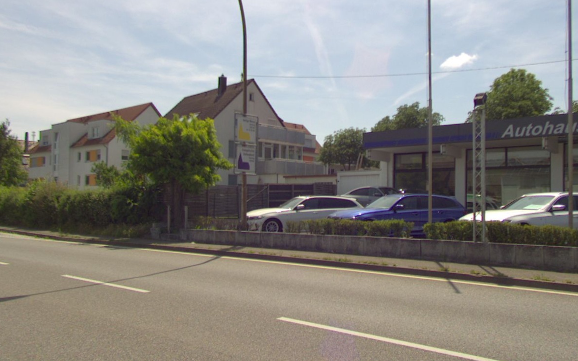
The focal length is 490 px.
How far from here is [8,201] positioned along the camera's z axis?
105 ft

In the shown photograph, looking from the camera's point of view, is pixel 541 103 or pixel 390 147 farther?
pixel 541 103

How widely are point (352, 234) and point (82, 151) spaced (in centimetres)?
5448

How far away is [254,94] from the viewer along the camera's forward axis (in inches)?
1703

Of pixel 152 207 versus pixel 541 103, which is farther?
pixel 541 103

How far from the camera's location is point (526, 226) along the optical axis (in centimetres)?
960

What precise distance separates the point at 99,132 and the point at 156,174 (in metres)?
44.7

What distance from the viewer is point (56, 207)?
24250 millimetres

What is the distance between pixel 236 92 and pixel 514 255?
35666 mm

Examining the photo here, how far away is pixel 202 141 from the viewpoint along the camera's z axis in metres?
18.2

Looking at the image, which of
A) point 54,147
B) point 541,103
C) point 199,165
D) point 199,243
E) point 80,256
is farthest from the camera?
point 54,147

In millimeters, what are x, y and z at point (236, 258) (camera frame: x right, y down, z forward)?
(-1343, 1943, 12411)

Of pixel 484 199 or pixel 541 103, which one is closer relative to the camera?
pixel 484 199

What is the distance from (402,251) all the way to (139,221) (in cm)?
1162

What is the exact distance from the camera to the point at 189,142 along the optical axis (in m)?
17.9

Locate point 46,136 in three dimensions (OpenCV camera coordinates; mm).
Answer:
(-32934, -5726, 67237)

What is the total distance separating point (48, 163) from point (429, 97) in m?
64.5

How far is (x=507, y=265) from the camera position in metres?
9.50

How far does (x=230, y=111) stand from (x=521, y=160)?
25.4 m

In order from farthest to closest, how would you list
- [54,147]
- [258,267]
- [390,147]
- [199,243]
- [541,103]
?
1. [54,147]
2. [541,103]
3. [390,147]
4. [199,243]
5. [258,267]

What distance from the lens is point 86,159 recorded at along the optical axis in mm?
59393

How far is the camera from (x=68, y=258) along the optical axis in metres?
13.1

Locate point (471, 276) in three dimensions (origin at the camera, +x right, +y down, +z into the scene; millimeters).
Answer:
(3239, 1656, 8570)
